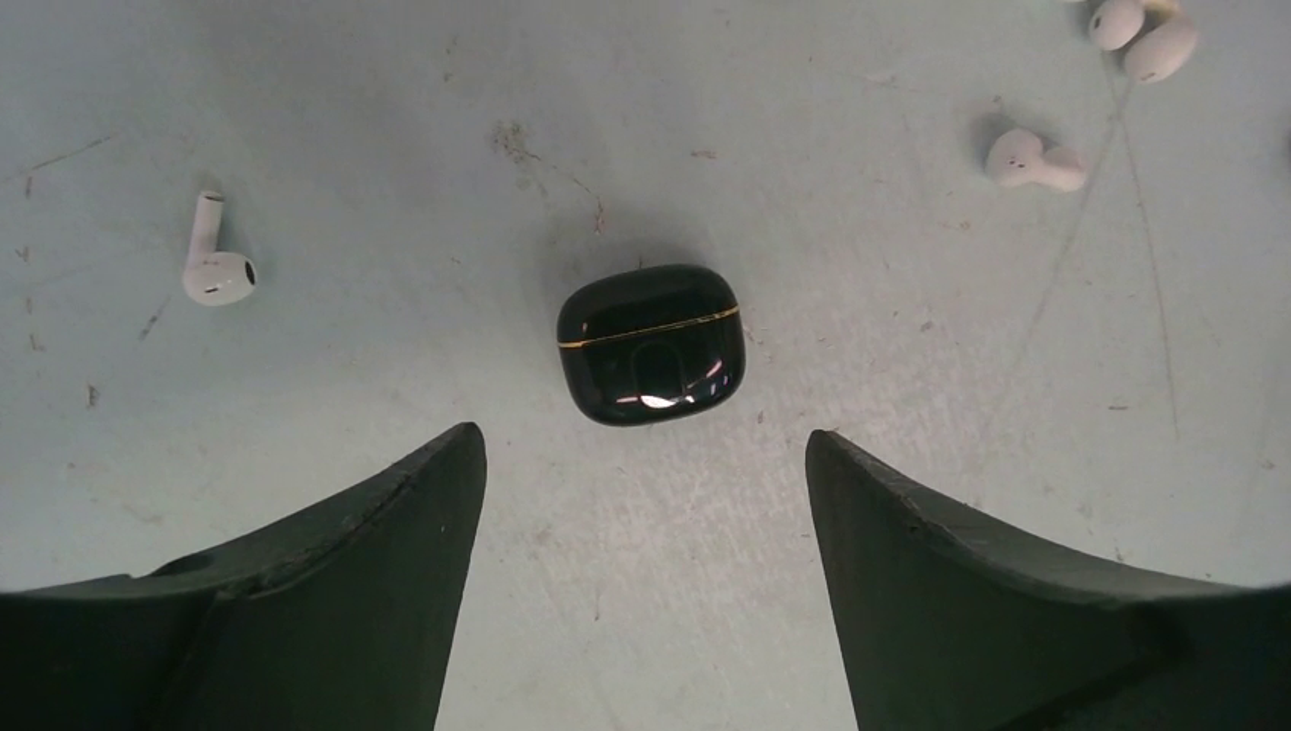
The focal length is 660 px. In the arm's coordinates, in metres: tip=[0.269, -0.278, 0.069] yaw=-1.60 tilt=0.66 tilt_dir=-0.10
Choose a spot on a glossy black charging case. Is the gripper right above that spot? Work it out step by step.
Glossy black charging case: pixel (647, 326)
Going straight down, the gripper lands at: (633, 399)
Error right in the picture ~ 0.003 m
Error up in the picture ~ 0.021 m
Picture right, in the arm's axes = (cos(yaw), sin(yaw)) = (cos(-1.60), sin(-1.60)) = (-0.029, -1.000)
Picture up, in the arm's axes = (-sin(yaw), cos(yaw)) = (1.000, -0.029)
Move = error right * picture right + error up * picture up = 0.003 * (-0.029, -1.000) + 0.021 * (1.000, -0.029) = (0.021, -0.004) m
Target = tip + move = (0.269, -0.278) + (0.021, -0.004) = (0.290, -0.282) m
Length of the move = sqrt(0.021**2 + (-0.004)**2) = 0.021 m
Lined up (within 0.02 m)? 0.021 >= 0.02, so no
